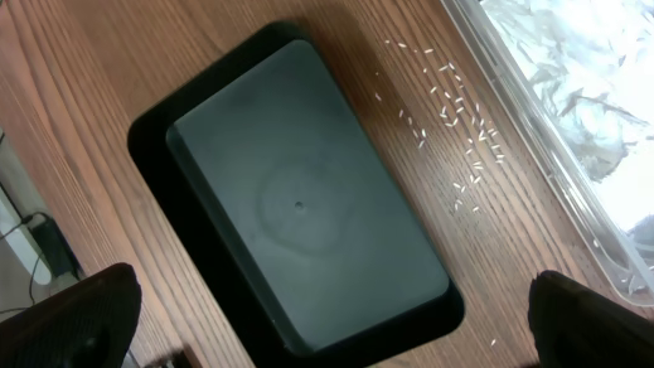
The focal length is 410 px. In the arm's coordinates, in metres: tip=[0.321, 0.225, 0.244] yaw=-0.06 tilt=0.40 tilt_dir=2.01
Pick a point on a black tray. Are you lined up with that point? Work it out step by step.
Black tray: pixel (299, 204)
Where the gripper would land: (394, 150)
Error right in the picture ≈ -0.082 m
Error up in the picture ≈ -0.051 m
Picture right, in the arm's axes = (cos(yaw), sin(yaw)) = (cos(-0.06), sin(-0.06)) = (0.998, -0.060)
Picture up, in the arm's axes = (-sin(yaw), cos(yaw)) = (0.060, 0.998)
Move = error right × picture right + error up × picture up = -0.082 × (0.998, -0.060) + (-0.051) × (0.060, 0.998) = (-0.085, -0.046) m
New position = tip + move = (0.321, 0.225) + (-0.085, -0.046) = (0.236, 0.179) m
Distance to move = √((-0.085)² + (-0.046)²) = 0.097 m
Lined up (within 0.02 m)? 0.097 ≥ 0.02, so no
